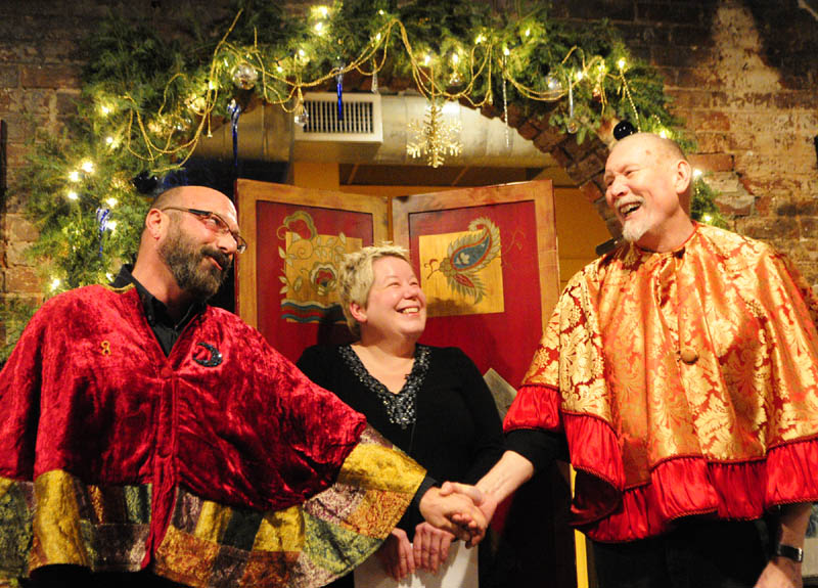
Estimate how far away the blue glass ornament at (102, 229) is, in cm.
300.2
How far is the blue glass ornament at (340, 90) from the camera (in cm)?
336.9
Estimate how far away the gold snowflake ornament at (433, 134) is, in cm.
350.0
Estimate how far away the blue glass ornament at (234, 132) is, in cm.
329.3
